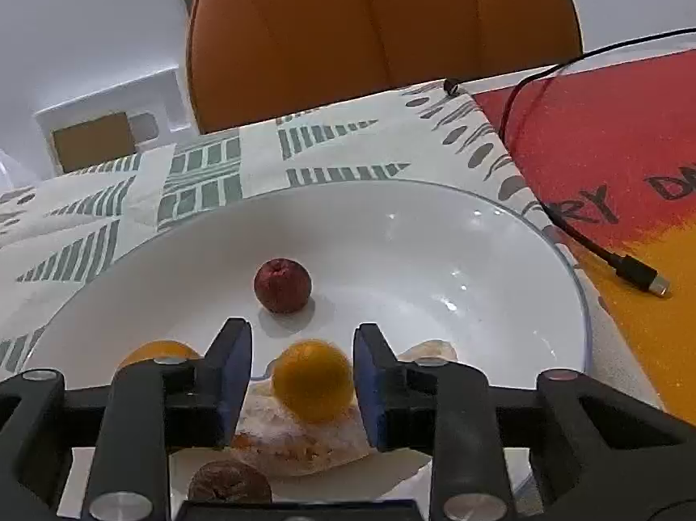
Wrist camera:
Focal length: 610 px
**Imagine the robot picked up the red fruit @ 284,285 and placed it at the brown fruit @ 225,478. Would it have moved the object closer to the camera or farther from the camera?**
Closer.

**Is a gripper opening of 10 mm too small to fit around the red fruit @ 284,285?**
Yep.

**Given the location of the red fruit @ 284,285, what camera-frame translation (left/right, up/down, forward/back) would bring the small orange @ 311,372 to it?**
Left 10 mm; up 15 mm; forward 78 mm.

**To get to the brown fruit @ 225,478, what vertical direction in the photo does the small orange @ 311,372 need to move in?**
Down.

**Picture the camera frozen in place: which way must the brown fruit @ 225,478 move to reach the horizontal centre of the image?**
Right.

